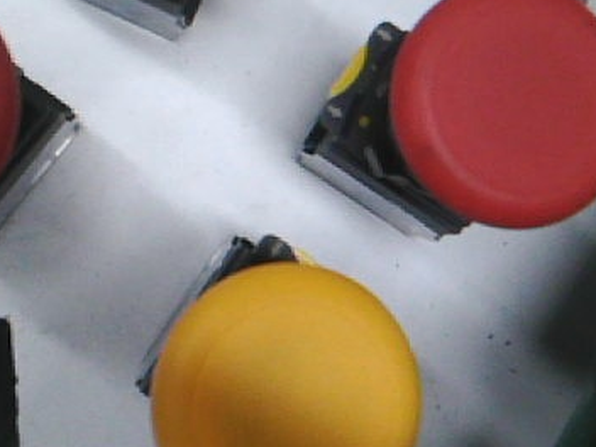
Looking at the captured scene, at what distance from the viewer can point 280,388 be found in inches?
4.56

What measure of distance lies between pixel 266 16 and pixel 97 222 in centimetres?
6.2

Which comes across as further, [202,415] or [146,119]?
[146,119]

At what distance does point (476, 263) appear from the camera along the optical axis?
7.94 inches

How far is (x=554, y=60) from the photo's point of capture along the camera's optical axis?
0.124 m

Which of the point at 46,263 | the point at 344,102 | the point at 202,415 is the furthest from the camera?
the point at 46,263

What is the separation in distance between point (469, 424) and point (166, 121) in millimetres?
101

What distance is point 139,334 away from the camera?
187 millimetres

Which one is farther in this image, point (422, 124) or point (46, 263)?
point (46, 263)

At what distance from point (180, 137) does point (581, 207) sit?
0.096m

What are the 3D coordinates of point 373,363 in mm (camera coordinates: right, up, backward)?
(11, -20, -118)

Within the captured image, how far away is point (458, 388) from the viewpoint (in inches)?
7.88

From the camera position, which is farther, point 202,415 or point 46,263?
point 46,263

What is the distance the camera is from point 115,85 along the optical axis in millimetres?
187

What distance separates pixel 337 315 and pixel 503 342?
0.097 meters

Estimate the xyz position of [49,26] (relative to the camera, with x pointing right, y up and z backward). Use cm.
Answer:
(-5.5, 4.4, -18.5)

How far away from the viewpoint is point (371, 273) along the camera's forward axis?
0.197 meters

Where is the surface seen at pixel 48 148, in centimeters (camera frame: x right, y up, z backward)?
(-5.0, 1.5, -16.5)

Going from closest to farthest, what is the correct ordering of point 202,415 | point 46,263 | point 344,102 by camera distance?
point 202,415, point 344,102, point 46,263

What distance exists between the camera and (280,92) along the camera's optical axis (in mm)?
194

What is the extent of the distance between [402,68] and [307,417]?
5.3 cm

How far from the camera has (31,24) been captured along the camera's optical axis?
0.184 metres

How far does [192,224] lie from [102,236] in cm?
2.0
